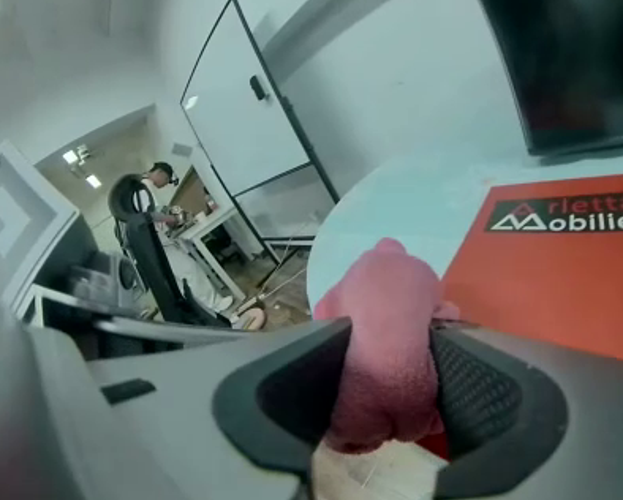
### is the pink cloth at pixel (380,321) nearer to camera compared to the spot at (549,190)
Yes

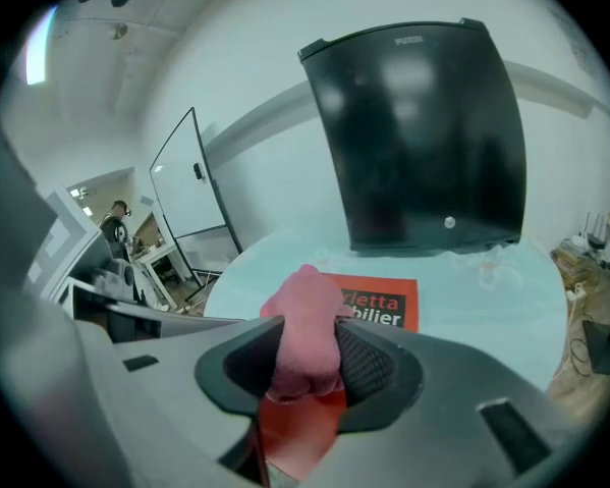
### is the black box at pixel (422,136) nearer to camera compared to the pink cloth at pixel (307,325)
No

